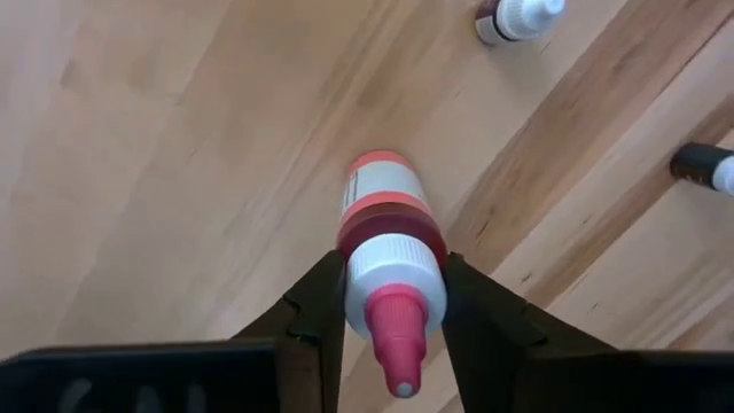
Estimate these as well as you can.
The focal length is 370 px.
- How much further from the lens than the red food coloring bottle at (385, 224) is point (279, 107)?
- 5.6 cm
- How much further from the lens than point (397, 340) is point (197, 241)?
- 10.1 cm
- How much further from the lens than point (189, 174) is point (609, 310)?
- 4.8 cm
- What distance separates the red food coloring bottle at (385, 224) from point (609, 310)?
- 18.5 cm
- In the actual world, point (397, 340) is how far from point (197, 241)?
- 13.7 cm
- Please tell me the depth of point (220, 251) as seen from the camera.
- 18.5 cm
- Range to point (591, 94)?
- 16.9 cm
